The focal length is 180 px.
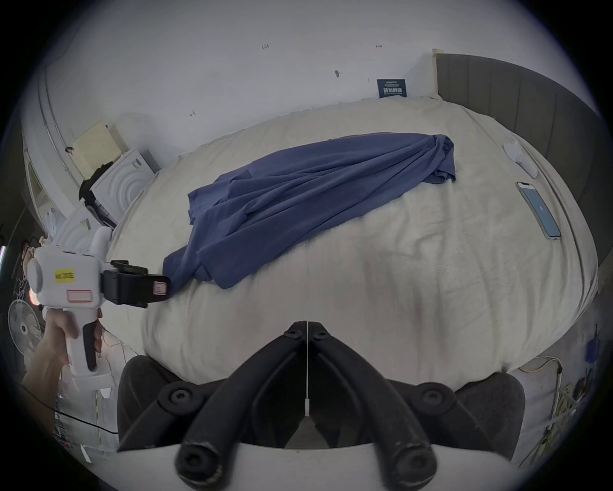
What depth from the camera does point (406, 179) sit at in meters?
0.246

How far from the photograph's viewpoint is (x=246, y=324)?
19.7 cm

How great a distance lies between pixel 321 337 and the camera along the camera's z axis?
84 millimetres

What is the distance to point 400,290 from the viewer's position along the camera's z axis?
172 millimetres

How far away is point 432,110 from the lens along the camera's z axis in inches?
17.12

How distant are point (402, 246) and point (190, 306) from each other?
30.9 centimetres

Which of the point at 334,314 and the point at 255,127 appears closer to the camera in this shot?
the point at 334,314

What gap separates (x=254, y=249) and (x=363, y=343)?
0.565 feet

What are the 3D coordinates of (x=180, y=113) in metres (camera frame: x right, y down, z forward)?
(-0.893, -0.943, 0.852)

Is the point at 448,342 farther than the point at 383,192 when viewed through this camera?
No

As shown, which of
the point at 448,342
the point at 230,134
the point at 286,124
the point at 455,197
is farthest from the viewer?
the point at 230,134

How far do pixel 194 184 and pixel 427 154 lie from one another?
62.4cm

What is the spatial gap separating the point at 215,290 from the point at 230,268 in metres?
0.046

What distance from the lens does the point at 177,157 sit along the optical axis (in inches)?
45.30

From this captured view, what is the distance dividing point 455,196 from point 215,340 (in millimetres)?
405

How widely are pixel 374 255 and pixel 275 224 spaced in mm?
131

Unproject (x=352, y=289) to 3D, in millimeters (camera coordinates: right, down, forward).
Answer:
(50, 47, 188)

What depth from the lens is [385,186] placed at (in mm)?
247

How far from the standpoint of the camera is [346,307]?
7.05 inches

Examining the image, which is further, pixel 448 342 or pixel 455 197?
pixel 455 197

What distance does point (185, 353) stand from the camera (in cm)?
19.0

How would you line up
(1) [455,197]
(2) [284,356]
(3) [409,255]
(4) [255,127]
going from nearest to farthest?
(2) [284,356], (3) [409,255], (1) [455,197], (4) [255,127]

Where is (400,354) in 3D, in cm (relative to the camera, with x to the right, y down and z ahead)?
(8.9, 10.2, 13.7)
